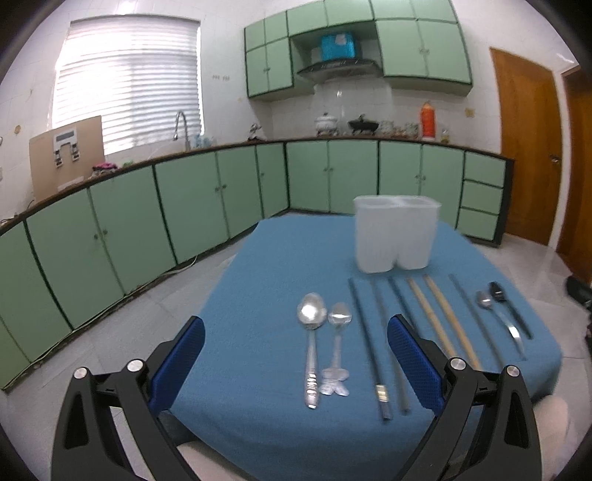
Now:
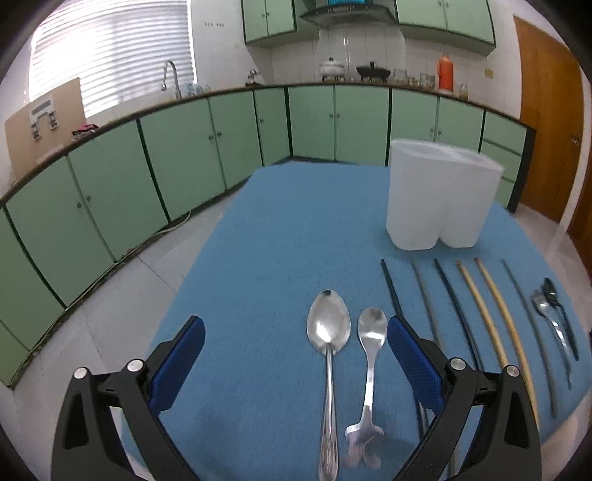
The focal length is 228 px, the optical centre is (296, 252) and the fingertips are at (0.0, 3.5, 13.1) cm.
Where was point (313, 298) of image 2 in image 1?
[302, 300]
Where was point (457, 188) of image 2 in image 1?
[403, 226]
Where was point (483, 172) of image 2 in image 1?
[422, 211]
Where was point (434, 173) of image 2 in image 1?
[382, 218]
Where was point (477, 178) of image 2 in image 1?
[418, 216]
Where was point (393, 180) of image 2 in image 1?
[357, 225]
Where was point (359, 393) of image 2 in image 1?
[331, 350]
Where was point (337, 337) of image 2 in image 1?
[317, 318]
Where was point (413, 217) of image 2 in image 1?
[371, 249]
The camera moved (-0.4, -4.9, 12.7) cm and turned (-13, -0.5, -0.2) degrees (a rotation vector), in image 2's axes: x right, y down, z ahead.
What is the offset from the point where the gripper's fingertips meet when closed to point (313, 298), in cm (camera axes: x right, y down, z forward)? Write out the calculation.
Match in image 1: (302, 300)
Lens distortion: small
Without the rotation = (302, 300) rotated by (13, 0.5, 0.2) degrees = (304, 248)
Shift in y = 248 − 298 = -50 px
Pixels from centre = 248 − 252 = -4 px
Depth = (focal length × move down − pixels from centre × move ahead) ÷ shift = (228 × (-4.9) − (-4) × 12.7) ÷ (-50) = (-1117.2 − (-50.8)) ÷ (-50) = -1066.4 ÷ (-50) = 21.3 cm
Right of the camera = (x − centre x) × depth ÷ focal length = (313 − 296) × 21.3 ÷ 228 = 1.6 cm
Down from the camera = (y − centre y) × depth ÷ focal length = (298 − 252) × 21.3 ÷ 228 = 4.3 cm
From the fingertips = (right, down, depth) − fingertips = (1.6, 4.3, 21.3) − (0.0, 3.5, 13.1) = (1.6, 0.8, 8.2) cm
Between the fingers? no
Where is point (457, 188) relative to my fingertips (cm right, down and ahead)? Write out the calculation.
Match in image 1: (403, 226)
Lens distortion: too large to triangulate
Depth by eye ≈ 20.9 cm
Right of the camera ≈ 18.7 cm
Down from the camera ≈ -7.5 cm
From the fingertips = (right, down, depth) − fingertips = (18.7, -7.5, 20.9) − (0.0, 3.5, 13.1) = (18.7, -11.0, 7.8) cm
Between the fingers? no
